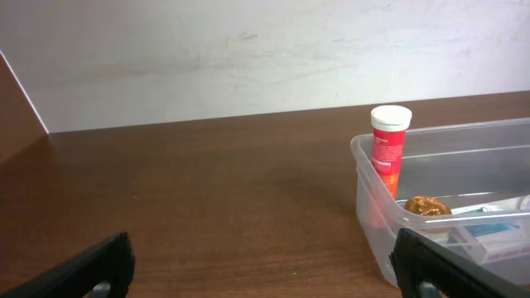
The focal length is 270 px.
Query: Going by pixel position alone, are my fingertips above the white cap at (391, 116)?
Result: No.
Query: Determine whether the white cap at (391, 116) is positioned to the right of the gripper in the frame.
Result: Yes
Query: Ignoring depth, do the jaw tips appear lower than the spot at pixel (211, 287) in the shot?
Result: No.
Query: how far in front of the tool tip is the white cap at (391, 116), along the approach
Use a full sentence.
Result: The white cap at (391, 116) lies ahead of the gripper tips, along the gripper axis, by 16.0 cm.
